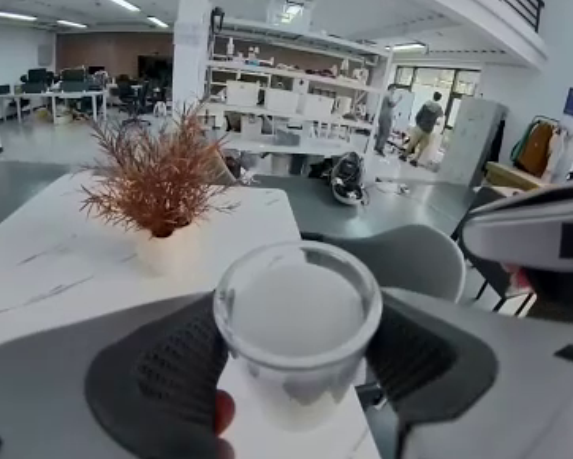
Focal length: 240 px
Operator: distance from camera to the surface at (x=510, y=143) in feet? Round it. Number only.
Robot: 10
Operator: depth of the surface at (x=496, y=43)
I need it in feet. Round it. Number only.
Robot: 7
Operator: Could you estimate how far the surface at (x=285, y=125) is from the camera in feet? Round it. Number only.
Robot: 8
